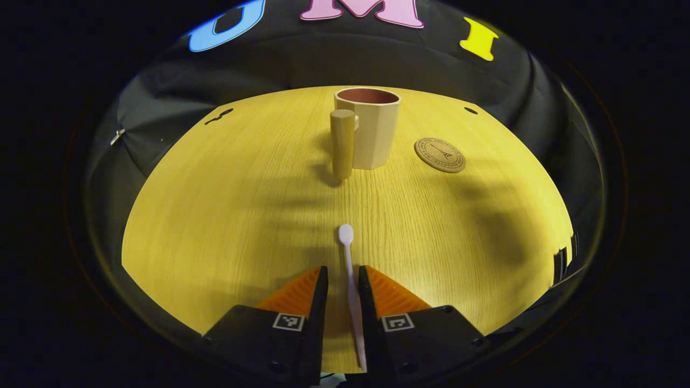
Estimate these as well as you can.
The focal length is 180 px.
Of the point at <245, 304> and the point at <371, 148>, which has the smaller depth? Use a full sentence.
Of the point at <245, 304> and the point at <371, 148>, the lower depth value goes to the point at <245, 304>.
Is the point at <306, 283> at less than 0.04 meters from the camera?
no
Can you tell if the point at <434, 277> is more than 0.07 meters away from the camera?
yes
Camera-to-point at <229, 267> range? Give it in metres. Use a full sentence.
The z-distance from the camera to the point at <229, 267> is 0.145 meters.
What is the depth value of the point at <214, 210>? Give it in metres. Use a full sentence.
From the viewpoint of this photo, the point at <214, 210> is 0.187 meters away.
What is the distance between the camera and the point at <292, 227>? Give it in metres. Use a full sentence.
The camera sees the point at <292, 227> at a depth of 0.175 meters.
